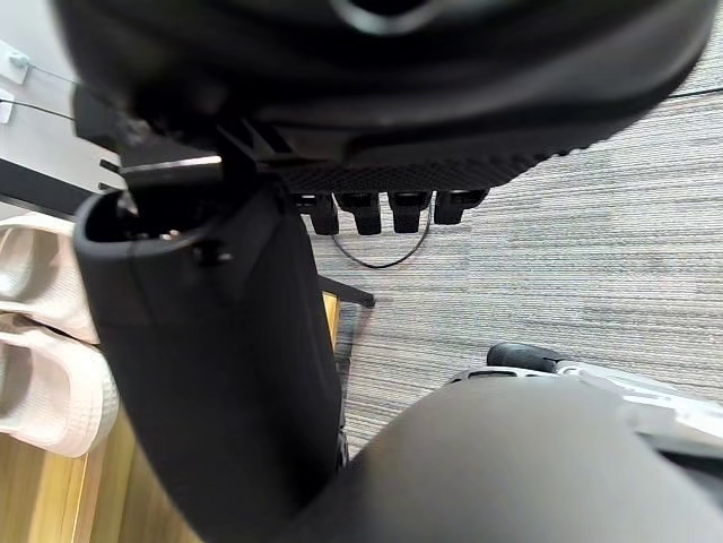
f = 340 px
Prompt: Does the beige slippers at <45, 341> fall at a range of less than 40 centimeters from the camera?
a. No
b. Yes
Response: b

